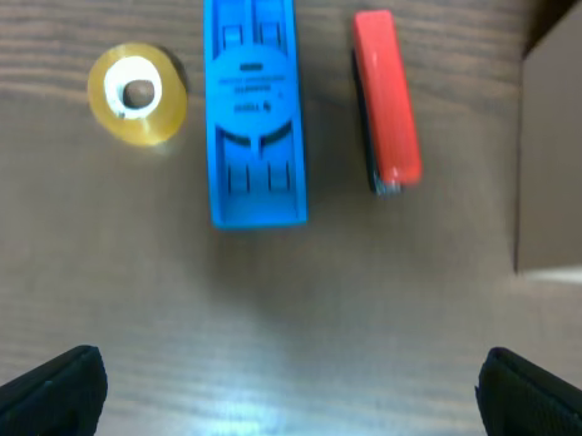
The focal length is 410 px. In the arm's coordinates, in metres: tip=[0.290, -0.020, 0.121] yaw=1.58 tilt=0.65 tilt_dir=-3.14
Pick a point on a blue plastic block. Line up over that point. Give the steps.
Blue plastic block: at (259, 113)
Spot straight below the gripper: (285, 333)
Offset right in the image ≈ -0.015 m
Offset up in the image ≈ 0.115 m
Image right, in the arm's axes = (cos(yaw), sin(yaw)) = (cos(1.58), sin(1.58)) = (-0.009, 1.000)
Image up, in the arm's axes = (-sin(yaw), cos(yaw)) = (-1.000, -0.009)
Move = offset right * image right + offset up * image up = -0.015 * (-0.009, 1.000) + 0.115 * (-1.000, -0.009) = (-0.115, -0.016) m
Goal = tip + move = (0.290, -0.020) + (-0.115, -0.016) = (0.175, -0.036) m
Length of the move = sqrt((-0.115)^2 + (-0.016)^2) = 0.116 m
Already lined up (within 0.02 m)? 0.116 >= 0.02, so no
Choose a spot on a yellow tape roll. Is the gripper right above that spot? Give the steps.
Yellow tape roll: at (137, 93)
Spot straight below the gripper: (285, 333)
Offset right in the image ≈ -0.092 m
Offset up in the image ≈ 0.141 m
Image right, in the arm's axes = (cos(yaw), sin(yaw)) = (cos(1.58), sin(1.58)) = (-0.009, 1.000)
Image up, in the arm's axes = (-sin(yaw), cos(yaw)) = (-1.000, -0.009)
Move = offset right * image right + offset up * image up = -0.092 * (-0.009, 1.000) + 0.141 * (-1.000, -0.009) = (-0.140, -0.093) m
Goal = tip + move = (0.290, -0.020) + (-0.140, -0.093) = (0.150, -0.113) m
Length of the move = sqrt((-0.140)^2 + (-0.093)^2) = 0.168 m
Lined up (within 0.02 m)? 0.168 >= 0.02, so no
